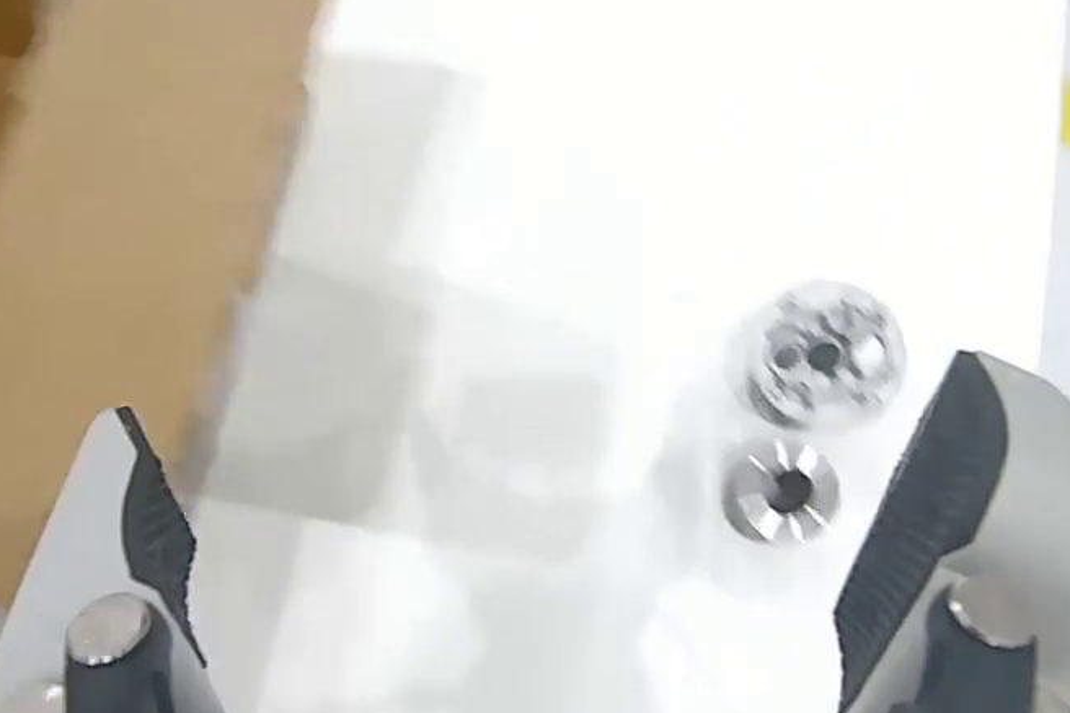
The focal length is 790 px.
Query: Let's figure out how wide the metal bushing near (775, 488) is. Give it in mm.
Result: 50 millimeters
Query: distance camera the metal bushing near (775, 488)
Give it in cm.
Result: 34.3 centimeters
